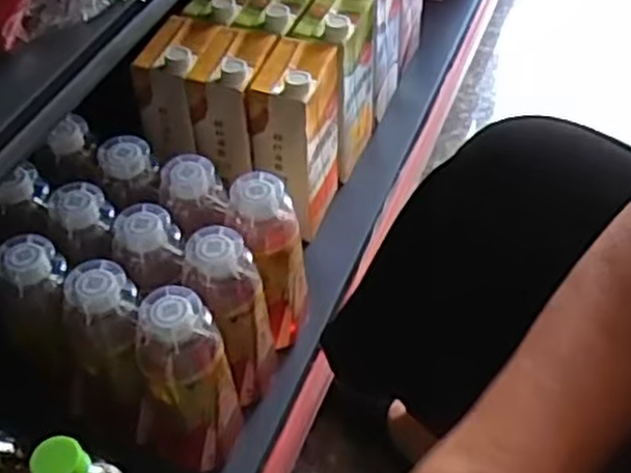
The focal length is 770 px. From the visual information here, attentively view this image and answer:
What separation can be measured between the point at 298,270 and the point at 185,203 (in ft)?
0.391

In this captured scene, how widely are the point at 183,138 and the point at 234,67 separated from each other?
0.111 metres

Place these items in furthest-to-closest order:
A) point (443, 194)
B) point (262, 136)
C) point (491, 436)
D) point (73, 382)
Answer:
point (262, 136)
point (73, 382)
point (443, 194)
point (491, 436)

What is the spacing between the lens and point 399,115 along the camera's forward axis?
3.484 feet

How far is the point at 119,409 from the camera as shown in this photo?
2.381 ft

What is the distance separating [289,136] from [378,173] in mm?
263

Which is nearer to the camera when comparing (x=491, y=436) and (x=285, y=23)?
(x=491, y=436)

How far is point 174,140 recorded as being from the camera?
0.834 meters

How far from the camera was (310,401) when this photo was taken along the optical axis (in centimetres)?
73.4

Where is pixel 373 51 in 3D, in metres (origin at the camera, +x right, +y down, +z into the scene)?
(0.068, -0.219, 0.904)

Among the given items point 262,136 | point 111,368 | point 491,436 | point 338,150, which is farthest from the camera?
point 338,150

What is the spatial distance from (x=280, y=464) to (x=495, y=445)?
43.0 cm

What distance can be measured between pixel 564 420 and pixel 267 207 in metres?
0.386

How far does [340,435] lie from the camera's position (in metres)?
0.898

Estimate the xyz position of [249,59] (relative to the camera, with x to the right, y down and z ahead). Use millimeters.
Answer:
(-66, -178, 774)

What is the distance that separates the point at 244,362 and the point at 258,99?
25.3cm

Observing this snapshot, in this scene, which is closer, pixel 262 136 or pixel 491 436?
pixel 491 436

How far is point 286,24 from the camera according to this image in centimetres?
82.4

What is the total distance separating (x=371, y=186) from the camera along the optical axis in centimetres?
98.0

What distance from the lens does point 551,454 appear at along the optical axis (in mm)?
308

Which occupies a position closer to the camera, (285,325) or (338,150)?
(285,325)

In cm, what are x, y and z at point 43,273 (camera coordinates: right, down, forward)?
(-21.8, 2.9, 62.3)

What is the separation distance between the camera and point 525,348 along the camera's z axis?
343 mm
